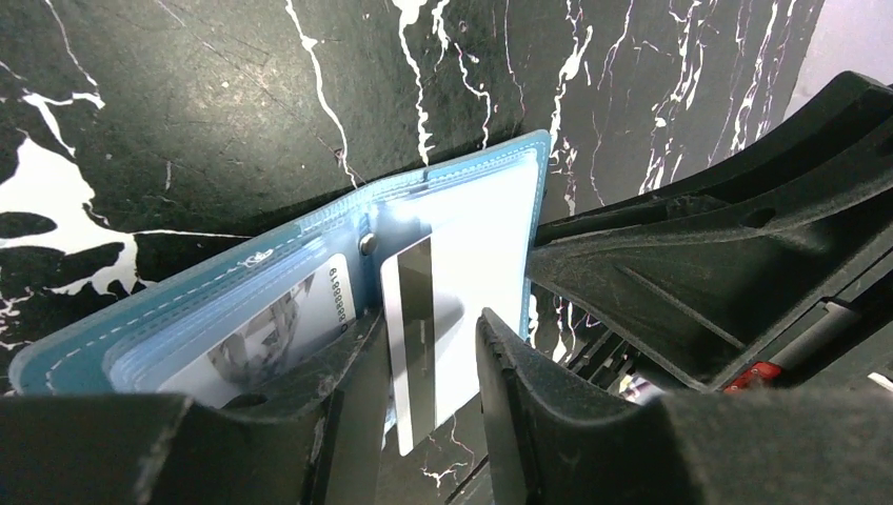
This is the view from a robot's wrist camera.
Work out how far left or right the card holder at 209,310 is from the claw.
1.9 inches to the left, roughly.
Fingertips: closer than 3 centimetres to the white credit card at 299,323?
No
